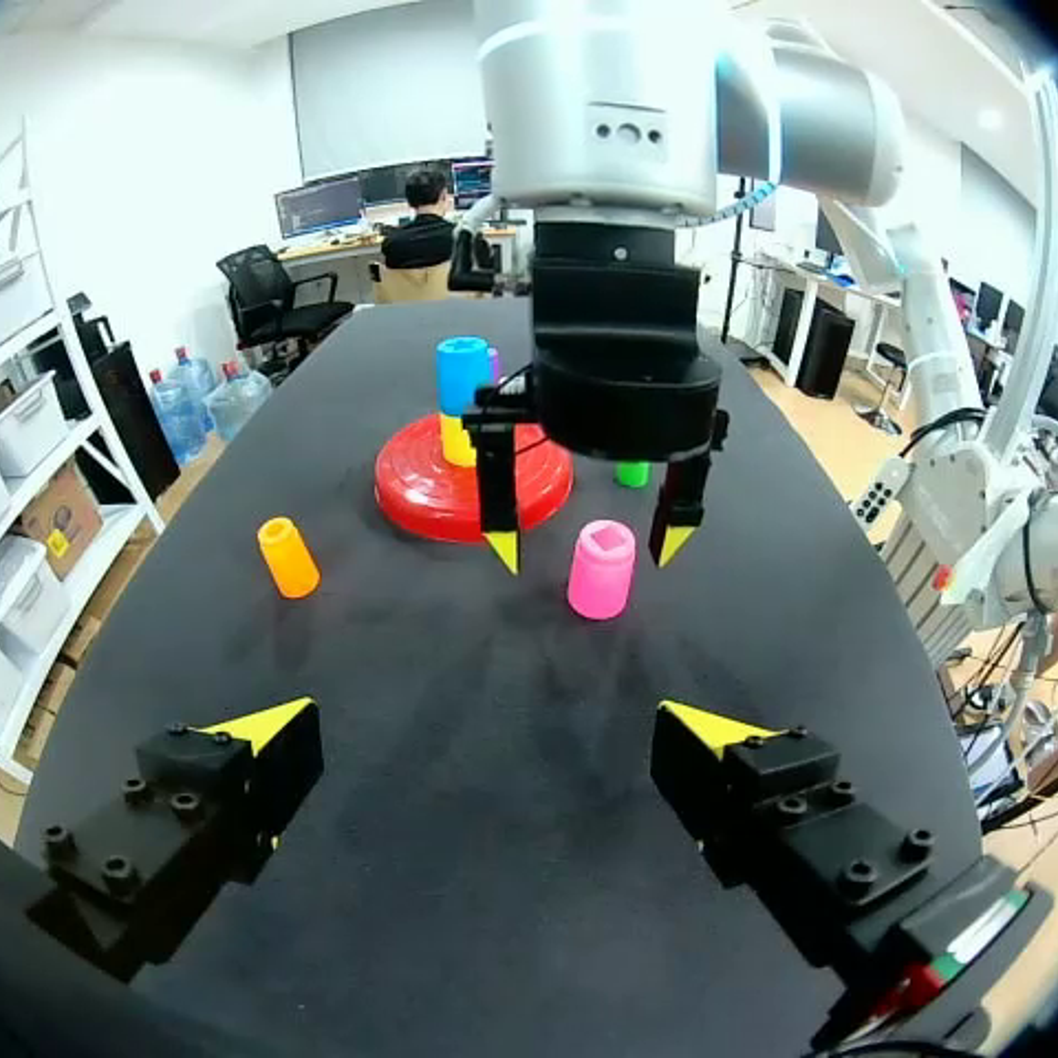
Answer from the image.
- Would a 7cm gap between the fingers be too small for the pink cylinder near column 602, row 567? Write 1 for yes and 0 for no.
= 0
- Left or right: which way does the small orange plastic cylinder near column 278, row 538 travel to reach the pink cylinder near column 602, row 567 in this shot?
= right
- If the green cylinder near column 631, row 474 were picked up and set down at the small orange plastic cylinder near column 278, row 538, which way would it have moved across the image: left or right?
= left
